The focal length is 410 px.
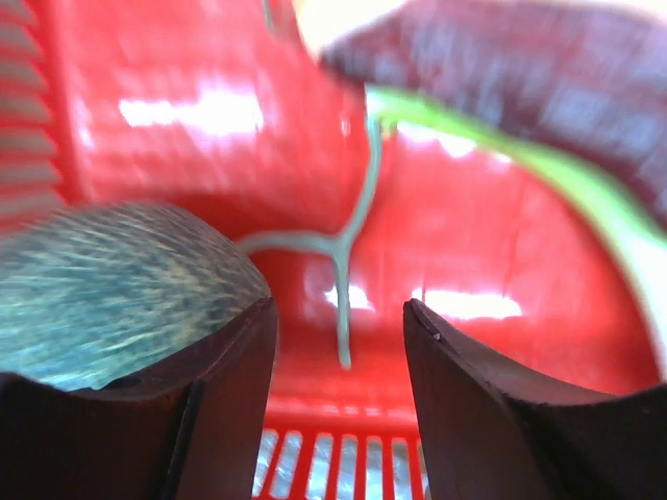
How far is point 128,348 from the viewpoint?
0.128 metres

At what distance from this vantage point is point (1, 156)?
8.78 inches

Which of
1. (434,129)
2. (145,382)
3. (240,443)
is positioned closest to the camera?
(145,382)

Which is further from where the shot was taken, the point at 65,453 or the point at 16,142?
the point at 16,142

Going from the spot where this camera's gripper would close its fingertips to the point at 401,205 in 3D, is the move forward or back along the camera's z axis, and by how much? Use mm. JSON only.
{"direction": "forward", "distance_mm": 67}

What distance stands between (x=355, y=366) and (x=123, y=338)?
143 millimetres

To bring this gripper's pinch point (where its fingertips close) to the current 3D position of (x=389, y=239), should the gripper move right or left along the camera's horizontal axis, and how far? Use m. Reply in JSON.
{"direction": "right", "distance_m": 0.027}

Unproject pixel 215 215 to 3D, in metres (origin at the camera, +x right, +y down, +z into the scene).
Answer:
(-0.069, -0.023, 0.224)

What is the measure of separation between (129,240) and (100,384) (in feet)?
0.168

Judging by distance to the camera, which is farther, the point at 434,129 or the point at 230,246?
the point at 434,129

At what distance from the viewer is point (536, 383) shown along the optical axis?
0.238 feet

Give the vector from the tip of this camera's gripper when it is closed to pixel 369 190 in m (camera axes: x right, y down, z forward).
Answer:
(0.016, -0.053, 0.065)

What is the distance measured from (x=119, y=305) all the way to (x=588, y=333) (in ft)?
0.776

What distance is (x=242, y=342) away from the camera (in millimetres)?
102

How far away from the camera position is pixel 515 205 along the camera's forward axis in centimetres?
21.2

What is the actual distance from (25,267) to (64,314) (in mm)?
22

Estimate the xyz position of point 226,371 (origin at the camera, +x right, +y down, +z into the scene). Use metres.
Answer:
(-0.025, 0.024, 0.087)

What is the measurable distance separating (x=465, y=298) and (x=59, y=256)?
18.8 centimetres

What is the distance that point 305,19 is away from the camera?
7.08 inches

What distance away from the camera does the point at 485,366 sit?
0.276 ft

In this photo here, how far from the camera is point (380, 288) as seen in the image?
23.0cm

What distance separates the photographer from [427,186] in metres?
0.213

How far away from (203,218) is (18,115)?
0.367 ft

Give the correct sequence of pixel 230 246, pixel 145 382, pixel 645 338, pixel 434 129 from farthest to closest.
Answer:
pixel 645 338 > pixel 434 129 > pixel 230 246 > pixel 145 382

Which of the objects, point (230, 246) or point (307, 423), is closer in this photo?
point (230, 246)

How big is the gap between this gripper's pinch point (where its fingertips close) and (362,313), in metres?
0.087

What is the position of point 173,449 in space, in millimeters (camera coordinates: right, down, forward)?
(-25, 29, 61)
